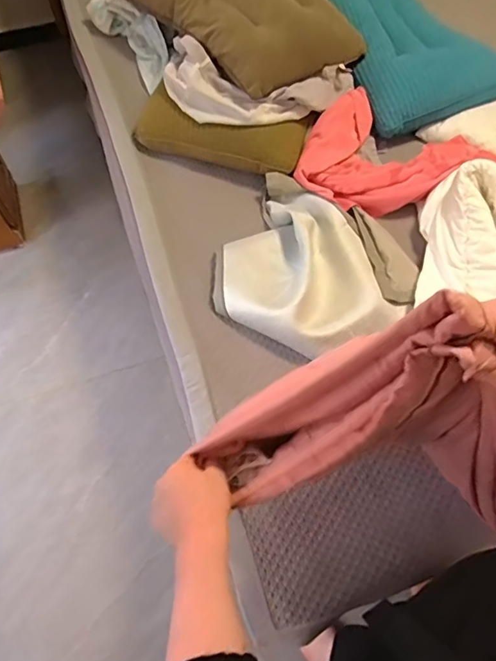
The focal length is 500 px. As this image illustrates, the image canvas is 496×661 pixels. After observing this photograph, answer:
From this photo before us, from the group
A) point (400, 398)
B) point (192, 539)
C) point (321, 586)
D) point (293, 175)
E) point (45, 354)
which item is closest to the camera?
point (400, 398)

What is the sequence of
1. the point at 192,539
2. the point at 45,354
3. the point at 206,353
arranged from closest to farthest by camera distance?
the point at 192,539
the point at 206,353
the point at 45,354

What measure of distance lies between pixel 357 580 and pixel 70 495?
0.83m

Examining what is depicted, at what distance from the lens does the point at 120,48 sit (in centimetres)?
144.6

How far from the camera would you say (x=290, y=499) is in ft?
2.98

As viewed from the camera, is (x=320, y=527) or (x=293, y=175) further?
(x=293, y=175)

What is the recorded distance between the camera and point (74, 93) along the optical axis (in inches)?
84.28

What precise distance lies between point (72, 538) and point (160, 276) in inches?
29.13

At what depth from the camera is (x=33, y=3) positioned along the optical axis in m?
1.90

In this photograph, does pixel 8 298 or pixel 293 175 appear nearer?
pixel 293 175

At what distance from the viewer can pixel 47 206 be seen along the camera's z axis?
1851 mm

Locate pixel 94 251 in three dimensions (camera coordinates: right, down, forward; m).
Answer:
(-0.519, -0.269, 1.685)

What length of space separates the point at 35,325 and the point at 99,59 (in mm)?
825

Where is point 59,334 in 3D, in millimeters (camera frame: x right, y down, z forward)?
(-581, 12, 1548)

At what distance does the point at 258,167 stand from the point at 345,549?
0.85 metres

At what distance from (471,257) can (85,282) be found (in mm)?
1179

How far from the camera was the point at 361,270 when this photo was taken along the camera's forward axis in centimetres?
110.1

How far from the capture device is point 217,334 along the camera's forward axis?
3.430 feet

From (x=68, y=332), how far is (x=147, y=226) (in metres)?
0.56

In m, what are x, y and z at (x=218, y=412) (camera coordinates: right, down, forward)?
(-0.057, 0.159, 0.979)

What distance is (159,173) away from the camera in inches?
48.71

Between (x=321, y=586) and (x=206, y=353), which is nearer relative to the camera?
(x=321, y=586)

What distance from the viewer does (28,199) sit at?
70.91 inches
